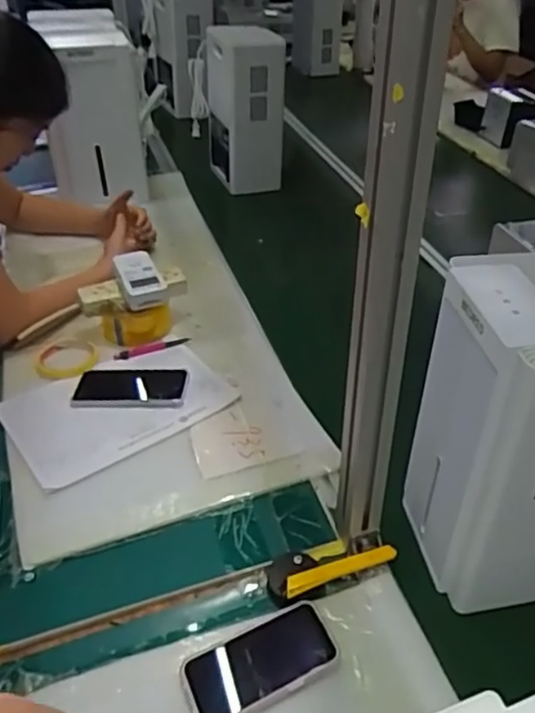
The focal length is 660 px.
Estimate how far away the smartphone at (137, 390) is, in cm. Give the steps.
Opposite edges: (76, 387), (186, 387)
Physical span across the line of sight ≈ 16.7 cm
Apparent span = 186 - 76 = 110 px
Distance from the camera = focal length · physical span / apparent span = 660 · 16.7 / 110 = 100.2 cm
